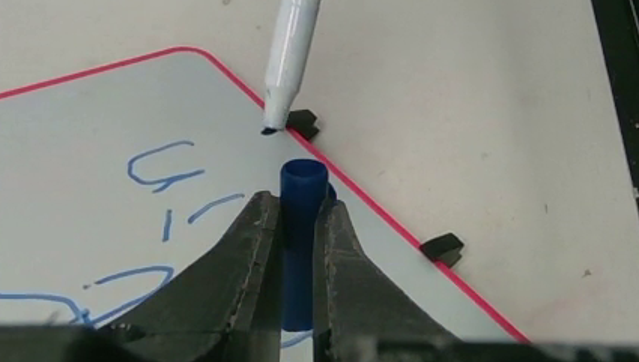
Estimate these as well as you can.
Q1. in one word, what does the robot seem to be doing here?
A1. uncapping

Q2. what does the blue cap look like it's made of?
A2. it looks like it's made of plastic.

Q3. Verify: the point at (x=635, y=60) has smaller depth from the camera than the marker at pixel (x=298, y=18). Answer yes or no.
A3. no

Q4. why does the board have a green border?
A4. it's actually pinkish red

